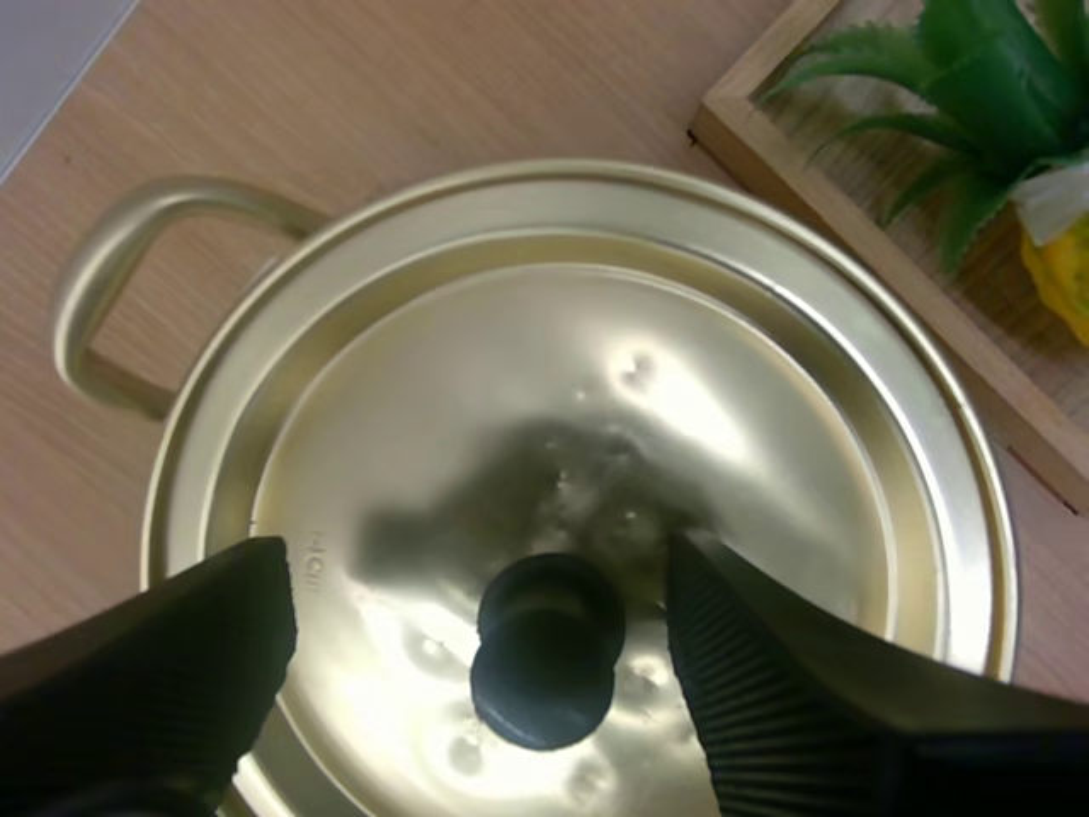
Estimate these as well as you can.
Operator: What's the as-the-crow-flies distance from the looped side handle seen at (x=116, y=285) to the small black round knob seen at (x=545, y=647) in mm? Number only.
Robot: 94
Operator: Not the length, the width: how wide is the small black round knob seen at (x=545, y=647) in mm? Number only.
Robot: 22
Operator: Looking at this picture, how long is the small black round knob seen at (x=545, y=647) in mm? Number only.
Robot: 35
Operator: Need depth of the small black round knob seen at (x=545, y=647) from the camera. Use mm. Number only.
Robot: 103
